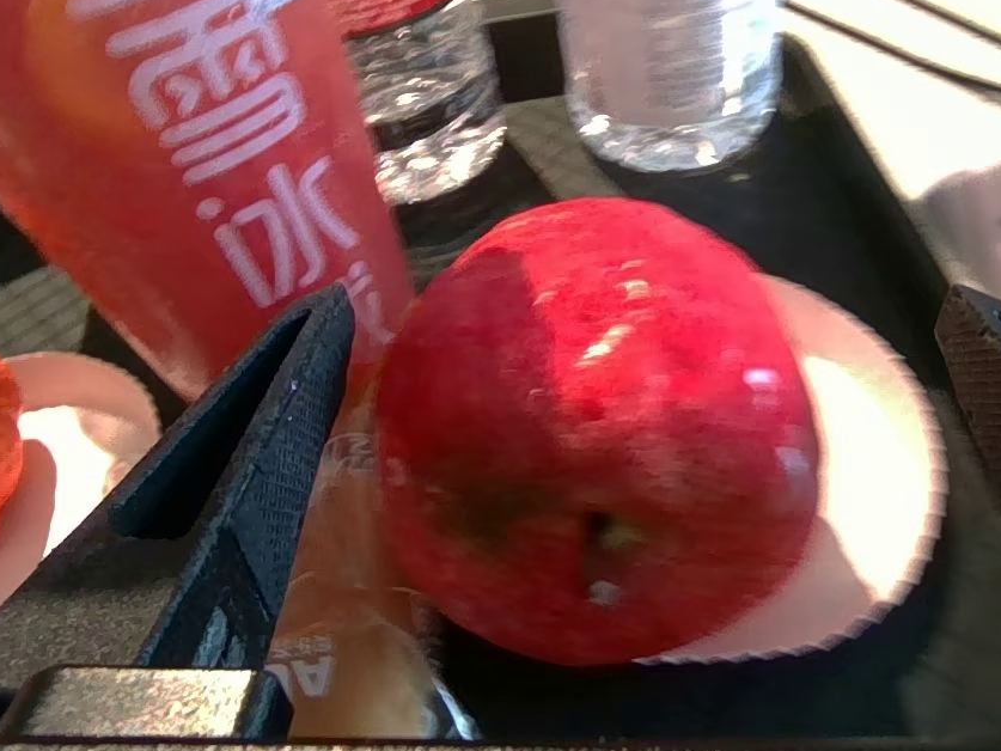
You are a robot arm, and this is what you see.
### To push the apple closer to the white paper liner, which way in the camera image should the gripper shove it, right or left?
Right

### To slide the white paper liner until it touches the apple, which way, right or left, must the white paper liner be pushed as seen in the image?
Left

